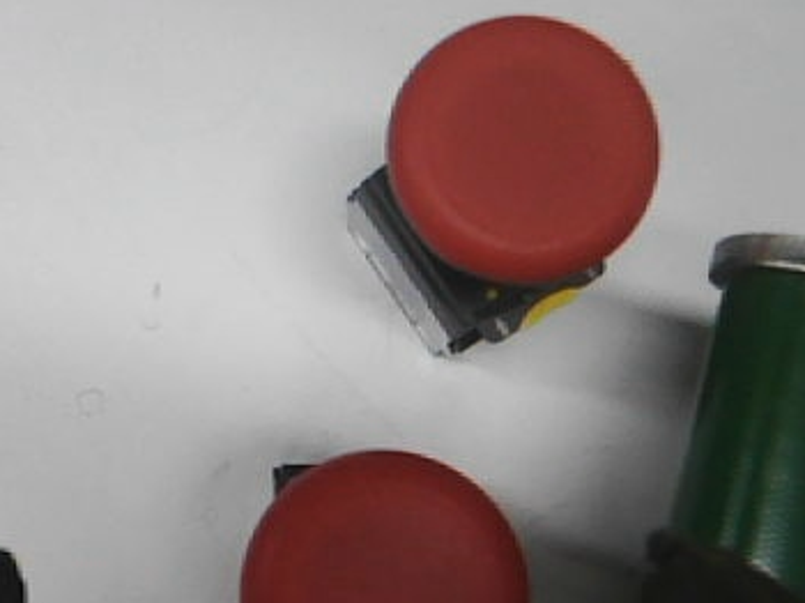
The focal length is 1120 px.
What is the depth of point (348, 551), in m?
0.150
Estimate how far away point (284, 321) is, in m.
0.229
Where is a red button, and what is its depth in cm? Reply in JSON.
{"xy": [525, 153], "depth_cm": 15.8}
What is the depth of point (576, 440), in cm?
22.8
